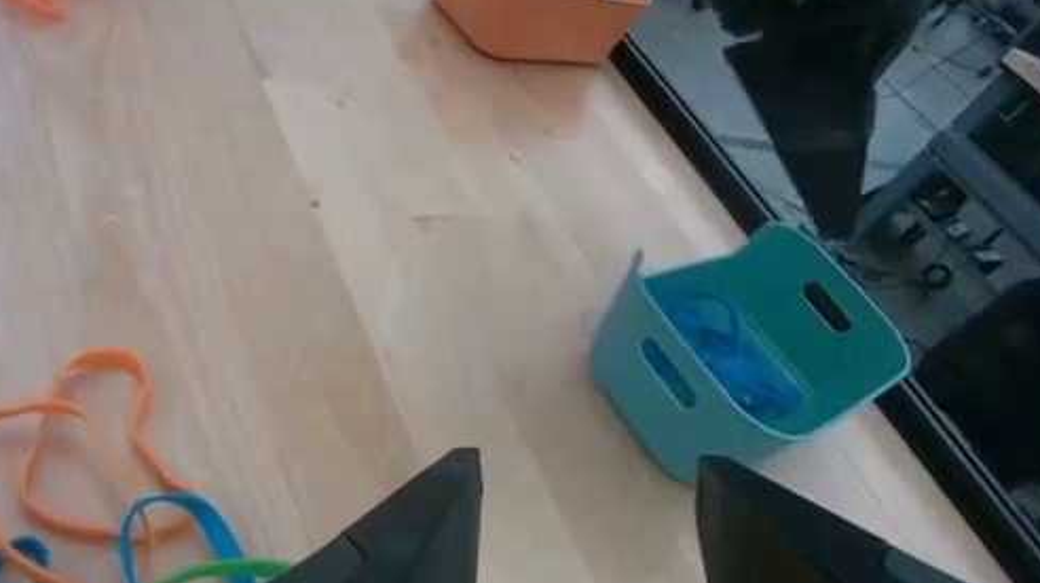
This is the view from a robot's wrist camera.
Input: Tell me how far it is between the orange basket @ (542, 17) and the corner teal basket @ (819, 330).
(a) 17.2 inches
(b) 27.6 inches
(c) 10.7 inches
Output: (c)
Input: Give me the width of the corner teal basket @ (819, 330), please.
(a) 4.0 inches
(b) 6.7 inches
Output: (a)
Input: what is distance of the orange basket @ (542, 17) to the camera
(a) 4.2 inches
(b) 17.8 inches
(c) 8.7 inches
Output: (b)
